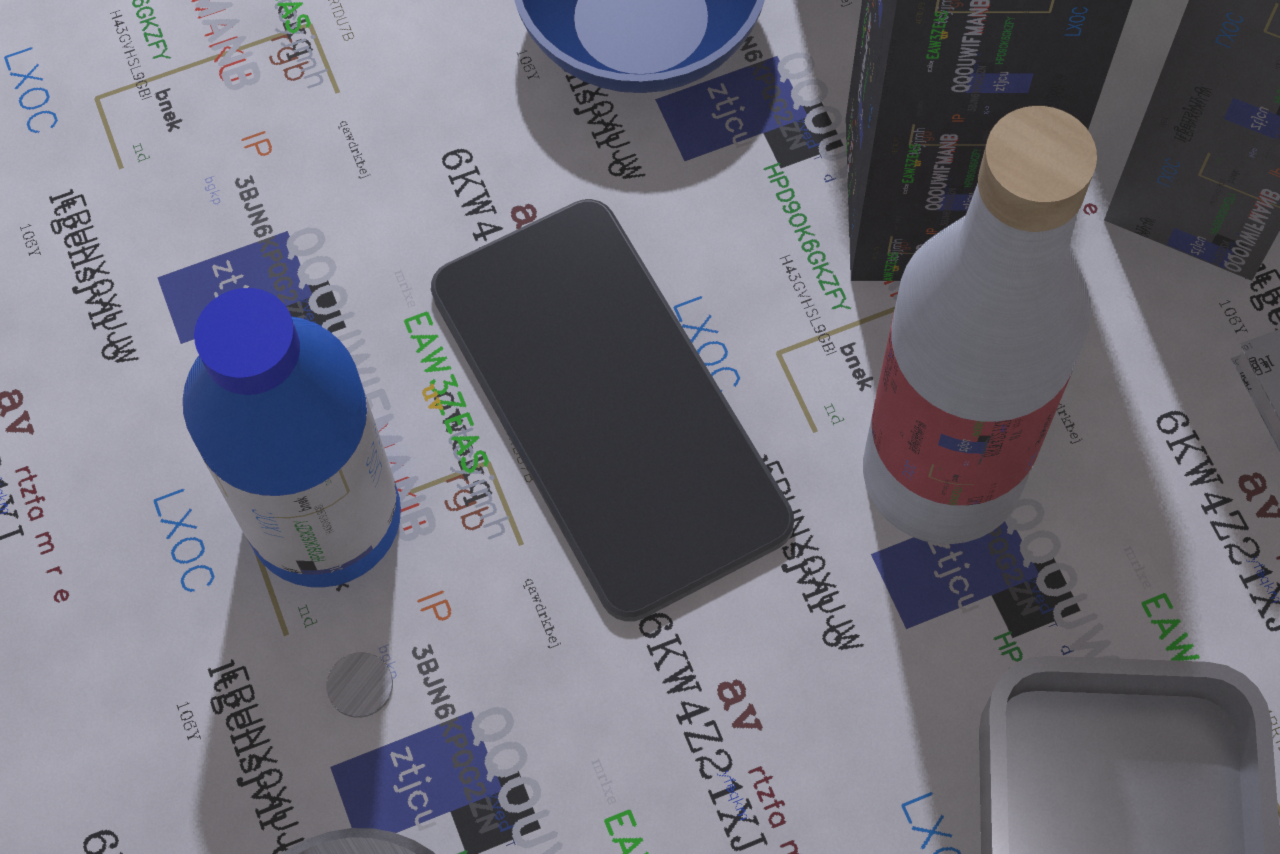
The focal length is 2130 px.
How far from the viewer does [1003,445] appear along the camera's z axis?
693 mm

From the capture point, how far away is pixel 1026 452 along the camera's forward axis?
712mm

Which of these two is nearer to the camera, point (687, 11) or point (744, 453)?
point (744, 453)

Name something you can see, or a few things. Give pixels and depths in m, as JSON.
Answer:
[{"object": "coin", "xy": [359, 685], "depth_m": 0.760}]

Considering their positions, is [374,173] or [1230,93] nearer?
[1230,93]

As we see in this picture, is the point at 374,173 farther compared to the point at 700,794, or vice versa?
the point at 374,173

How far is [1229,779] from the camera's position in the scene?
0.740 metres

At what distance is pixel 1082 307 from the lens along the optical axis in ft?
2.130

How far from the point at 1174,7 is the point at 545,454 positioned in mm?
321

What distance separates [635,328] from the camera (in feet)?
2.644

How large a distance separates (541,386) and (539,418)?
0.013 meters

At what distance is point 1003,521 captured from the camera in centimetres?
78.0

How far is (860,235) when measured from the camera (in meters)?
0.786

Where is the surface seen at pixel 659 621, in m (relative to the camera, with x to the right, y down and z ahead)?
(0.007, 0.070, 0.769)

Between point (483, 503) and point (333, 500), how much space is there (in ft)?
0.300

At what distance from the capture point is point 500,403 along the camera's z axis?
0.795 m

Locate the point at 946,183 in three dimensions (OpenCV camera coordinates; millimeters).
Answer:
(108, -86, 749)

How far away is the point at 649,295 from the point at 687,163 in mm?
65
